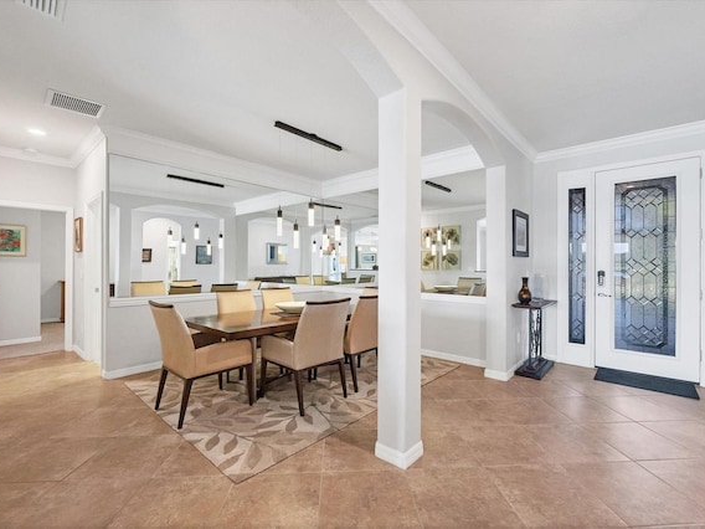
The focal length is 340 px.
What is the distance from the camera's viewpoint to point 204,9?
1.94 meters

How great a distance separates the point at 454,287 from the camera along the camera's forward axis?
4.89m

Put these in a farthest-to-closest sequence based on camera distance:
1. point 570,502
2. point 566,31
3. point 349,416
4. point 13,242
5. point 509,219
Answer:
point 13,242
point 509,219
point 349,416
point 566,31
point 570,502

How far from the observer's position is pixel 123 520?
1.65 meters

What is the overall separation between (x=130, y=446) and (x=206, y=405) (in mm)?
660

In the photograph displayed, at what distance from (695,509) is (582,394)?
152 centimetres

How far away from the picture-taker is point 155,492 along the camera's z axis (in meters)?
1.85

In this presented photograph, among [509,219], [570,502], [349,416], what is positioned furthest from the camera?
[509,219]

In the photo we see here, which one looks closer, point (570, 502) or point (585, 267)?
point (570, 502)

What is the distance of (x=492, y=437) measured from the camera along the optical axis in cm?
238

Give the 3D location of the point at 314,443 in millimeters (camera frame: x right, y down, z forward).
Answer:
(-252, 1198, 2310)

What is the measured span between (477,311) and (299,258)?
3187mm

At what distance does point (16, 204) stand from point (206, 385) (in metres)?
3.51

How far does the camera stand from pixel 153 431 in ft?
8.22

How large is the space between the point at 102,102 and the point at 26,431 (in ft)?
8.86

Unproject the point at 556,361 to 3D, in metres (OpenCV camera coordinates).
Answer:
(2.47, 1.18, 4.13)

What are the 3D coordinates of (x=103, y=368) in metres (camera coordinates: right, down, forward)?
(-2.62, 1.09, 3.68)

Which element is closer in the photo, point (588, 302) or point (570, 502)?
point (570, 502)

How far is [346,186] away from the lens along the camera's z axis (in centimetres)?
564

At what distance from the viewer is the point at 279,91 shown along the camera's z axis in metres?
2.85

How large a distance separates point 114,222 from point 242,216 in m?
1.85

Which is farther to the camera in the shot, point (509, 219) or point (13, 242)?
point (13, 242)

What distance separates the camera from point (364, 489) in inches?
72.7
